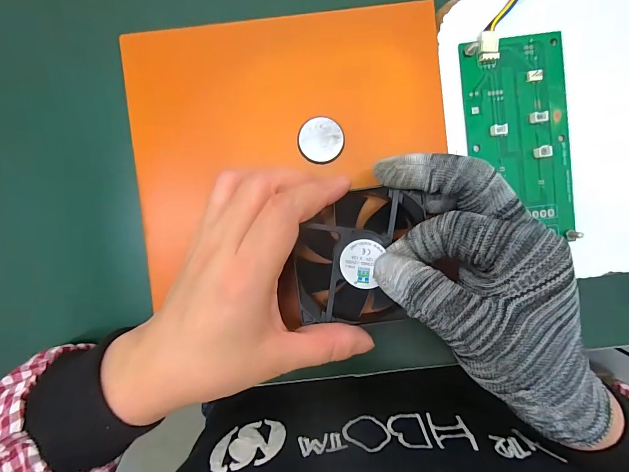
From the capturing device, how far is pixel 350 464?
184 millimetres

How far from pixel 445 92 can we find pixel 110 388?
0.262 metres

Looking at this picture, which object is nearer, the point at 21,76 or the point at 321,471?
the point at 321,471

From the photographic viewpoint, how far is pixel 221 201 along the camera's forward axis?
186 mm

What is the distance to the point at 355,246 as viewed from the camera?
0.638 ft

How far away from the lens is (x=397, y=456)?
7.44 inches

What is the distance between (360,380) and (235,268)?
0.451 feet

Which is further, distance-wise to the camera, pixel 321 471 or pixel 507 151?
pixel 507 151

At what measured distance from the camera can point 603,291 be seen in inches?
17.51

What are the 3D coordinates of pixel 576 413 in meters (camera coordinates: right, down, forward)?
(0.123, 0.083, 0.164)

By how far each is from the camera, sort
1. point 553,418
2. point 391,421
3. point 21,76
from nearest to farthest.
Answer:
point 553,418 < point 391,421 < point 21,76

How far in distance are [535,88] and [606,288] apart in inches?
13.87

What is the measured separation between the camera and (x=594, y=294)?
0.454m

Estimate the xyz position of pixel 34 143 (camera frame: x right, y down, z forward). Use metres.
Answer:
(-0.495, -0.164, 0.618)

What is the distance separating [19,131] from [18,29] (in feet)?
0.524

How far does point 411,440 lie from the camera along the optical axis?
0.649ft

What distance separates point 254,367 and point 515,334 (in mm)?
125

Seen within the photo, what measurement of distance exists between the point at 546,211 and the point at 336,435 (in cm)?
19.4

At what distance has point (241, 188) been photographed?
18.3 cm

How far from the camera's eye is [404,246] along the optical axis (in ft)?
0.605

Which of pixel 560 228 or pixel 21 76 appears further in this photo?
pixel 21 76

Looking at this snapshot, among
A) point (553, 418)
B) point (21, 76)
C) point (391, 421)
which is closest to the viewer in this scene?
point (553, 418)

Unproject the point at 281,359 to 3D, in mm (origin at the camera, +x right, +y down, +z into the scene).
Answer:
(-18, 66, 185)
